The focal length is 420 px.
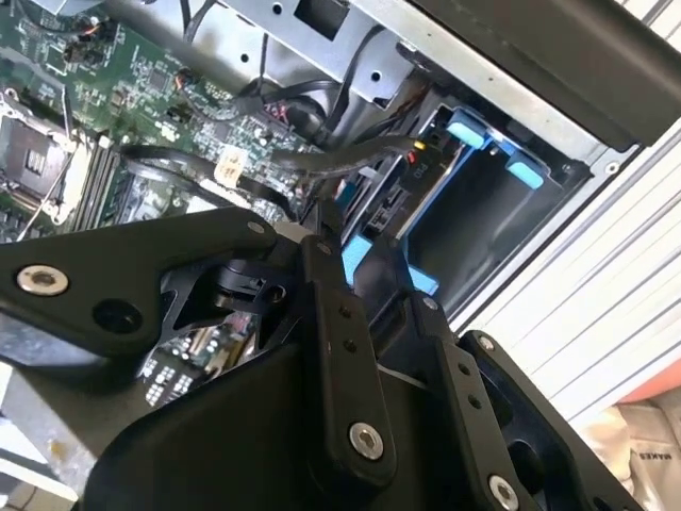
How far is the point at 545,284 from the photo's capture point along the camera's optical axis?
38.2cm

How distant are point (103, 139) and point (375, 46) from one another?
22.9 cm

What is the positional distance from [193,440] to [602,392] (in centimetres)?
49.5

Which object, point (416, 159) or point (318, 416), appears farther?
point (416, 159)

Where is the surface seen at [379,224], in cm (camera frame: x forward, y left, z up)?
(21.0, -2.0, 1.5)

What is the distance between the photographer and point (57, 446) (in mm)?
62

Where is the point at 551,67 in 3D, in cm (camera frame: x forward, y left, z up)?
(15.1, -7.7, 6.8)

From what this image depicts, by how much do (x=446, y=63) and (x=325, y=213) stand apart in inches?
2.92

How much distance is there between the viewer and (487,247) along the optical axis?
0.230m

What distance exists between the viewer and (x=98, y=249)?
0.248 feet

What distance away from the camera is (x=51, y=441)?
2.46 inches

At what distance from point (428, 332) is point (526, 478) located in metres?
0.037

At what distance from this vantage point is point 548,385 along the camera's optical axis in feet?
1.441

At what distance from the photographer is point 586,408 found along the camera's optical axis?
45.0cm

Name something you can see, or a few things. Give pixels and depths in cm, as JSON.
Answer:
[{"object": "blue rails", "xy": [525, 172], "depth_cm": 17.9}, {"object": "dark connector", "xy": [420, 149], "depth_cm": 18.4}]

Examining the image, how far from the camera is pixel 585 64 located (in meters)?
0.150

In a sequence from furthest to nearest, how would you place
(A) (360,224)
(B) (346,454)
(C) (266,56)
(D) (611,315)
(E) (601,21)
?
(D) (611,315) > (C) (266,56) > (A) (360,224) > (E) (601,21) > (B) (346,454)

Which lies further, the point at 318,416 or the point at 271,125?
the point at 271,125
